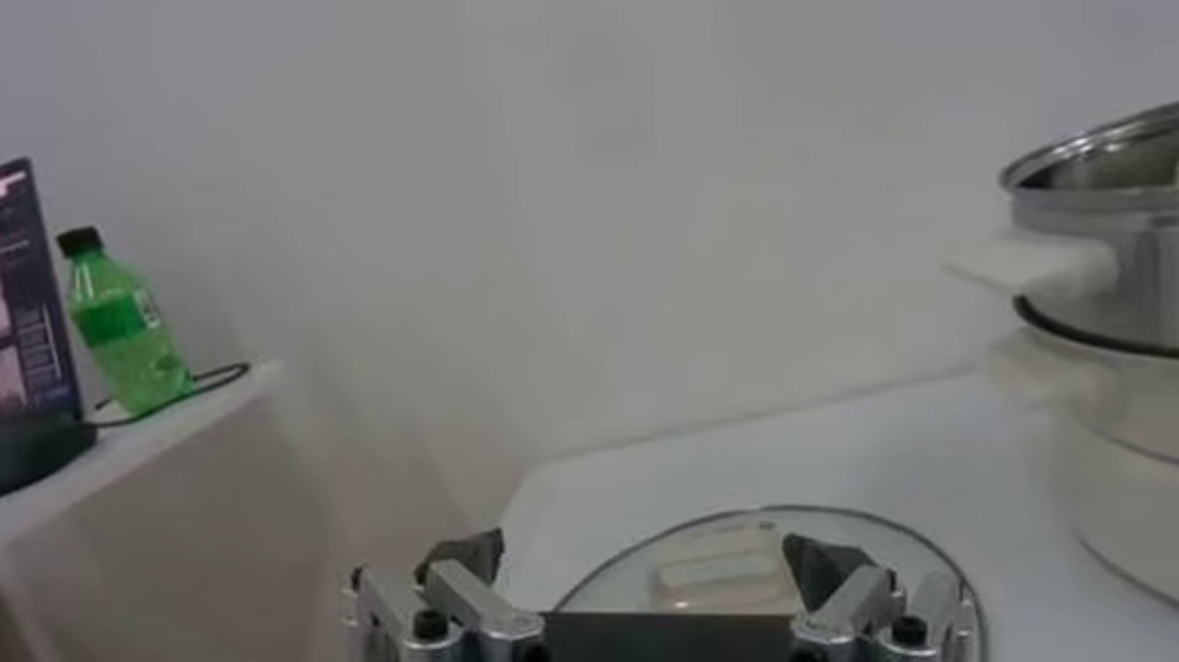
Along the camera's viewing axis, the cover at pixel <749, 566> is 16.8 inches out.
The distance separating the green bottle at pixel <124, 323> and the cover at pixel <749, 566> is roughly 22.3 inches.
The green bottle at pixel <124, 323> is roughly 2.6 inches across.
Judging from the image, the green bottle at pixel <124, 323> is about 6.6 inches long.
